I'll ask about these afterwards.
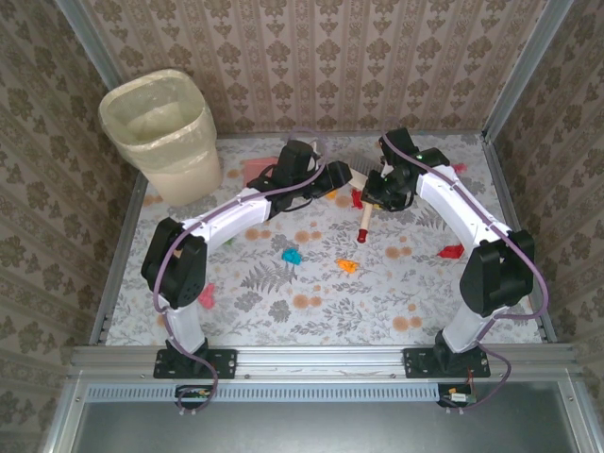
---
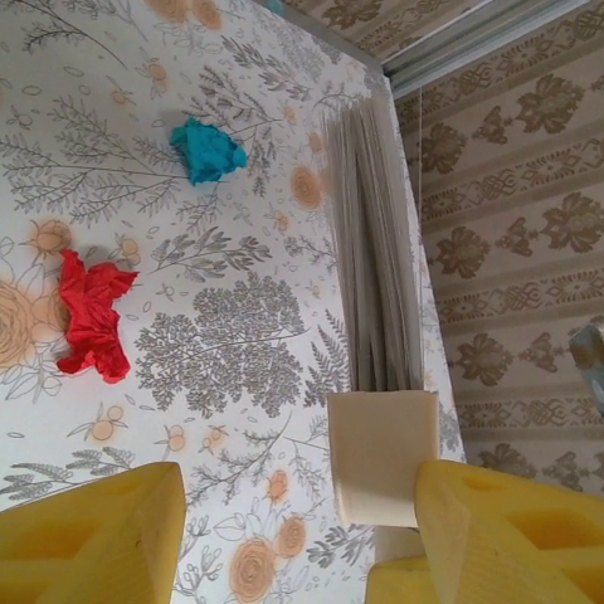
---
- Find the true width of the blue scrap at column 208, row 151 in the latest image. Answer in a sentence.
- The real width of the blue scrap at column 208, row 151 in the latest image is roughly 3.8 cm.
